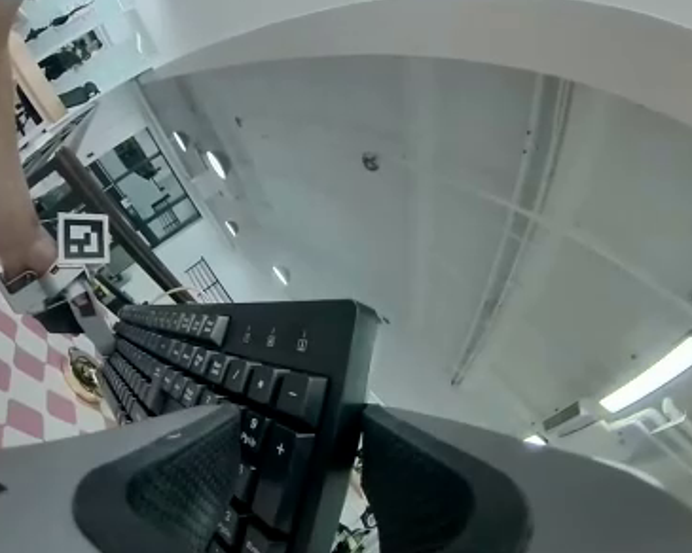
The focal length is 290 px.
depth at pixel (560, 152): 1.78 metres
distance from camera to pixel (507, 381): 4.25 metres
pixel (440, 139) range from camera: 2.60 metres
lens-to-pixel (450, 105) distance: 2.27 metres
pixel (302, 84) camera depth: 3.28 metres
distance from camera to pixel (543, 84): 1.58 metres
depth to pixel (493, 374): 4.44 metres
